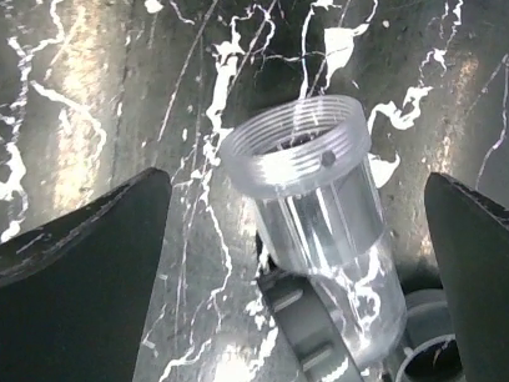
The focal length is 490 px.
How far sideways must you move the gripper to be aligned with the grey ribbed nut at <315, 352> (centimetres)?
Right 0.7 cm

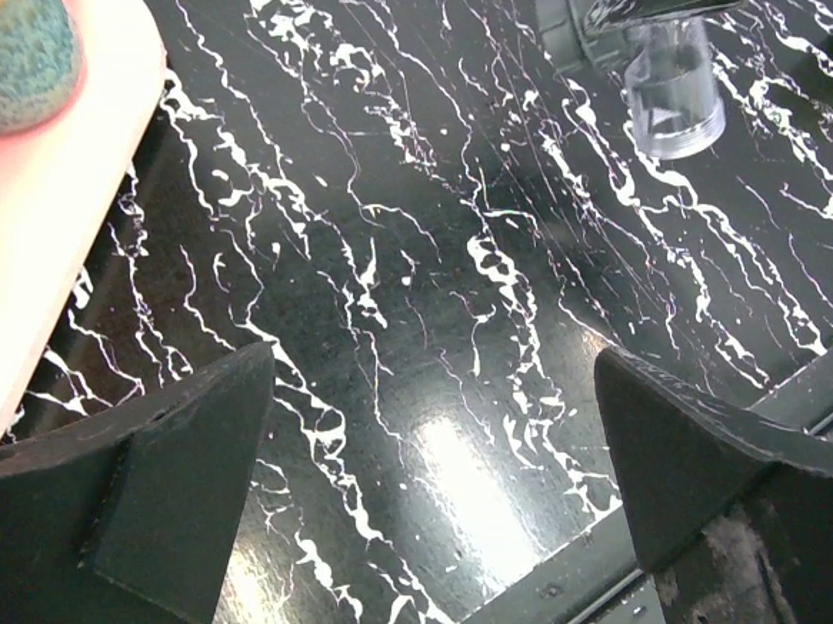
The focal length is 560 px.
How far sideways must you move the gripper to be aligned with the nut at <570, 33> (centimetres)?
Right 7.5 cm

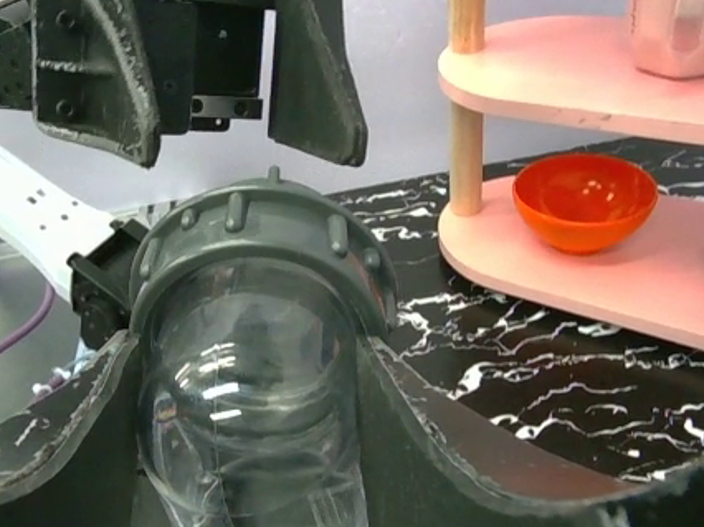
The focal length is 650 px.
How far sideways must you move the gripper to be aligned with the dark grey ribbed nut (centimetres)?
Right 0.2 cm

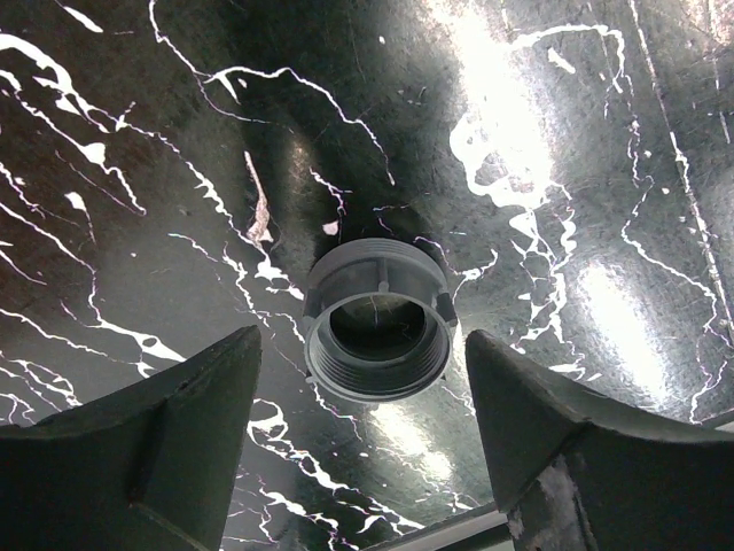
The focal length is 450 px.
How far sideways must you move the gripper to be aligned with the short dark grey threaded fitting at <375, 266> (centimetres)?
Right 0.4 cm

